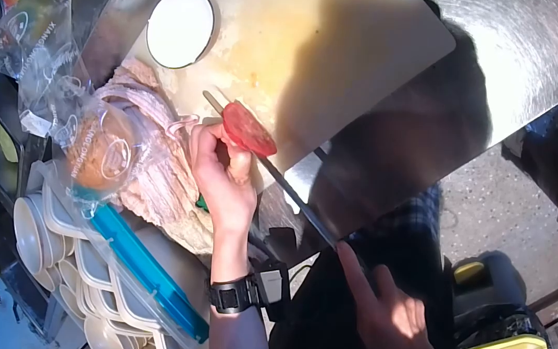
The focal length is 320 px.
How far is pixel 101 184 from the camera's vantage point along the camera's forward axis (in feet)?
1.075

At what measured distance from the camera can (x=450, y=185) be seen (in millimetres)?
1022

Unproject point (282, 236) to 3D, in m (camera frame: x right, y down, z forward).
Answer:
(0.004, 0.081, 0.416)

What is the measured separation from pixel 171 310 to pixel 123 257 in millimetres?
92

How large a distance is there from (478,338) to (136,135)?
36.12 inches

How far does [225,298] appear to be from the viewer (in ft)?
1.069

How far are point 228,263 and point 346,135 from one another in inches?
7.45

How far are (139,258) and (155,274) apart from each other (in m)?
0.029

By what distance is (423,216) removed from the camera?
2.272 ft

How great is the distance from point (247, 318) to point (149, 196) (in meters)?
0.187

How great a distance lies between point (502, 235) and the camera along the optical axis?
972 mm

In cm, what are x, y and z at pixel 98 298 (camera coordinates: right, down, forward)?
(-24.7, 15.3, 35.4)

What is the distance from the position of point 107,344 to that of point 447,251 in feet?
3.809

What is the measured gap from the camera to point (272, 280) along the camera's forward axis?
326mm

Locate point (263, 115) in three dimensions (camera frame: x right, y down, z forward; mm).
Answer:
(-17, -67, 356)

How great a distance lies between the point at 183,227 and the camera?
0.425m

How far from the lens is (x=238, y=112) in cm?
34.0

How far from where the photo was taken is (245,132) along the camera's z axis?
12.80 inches
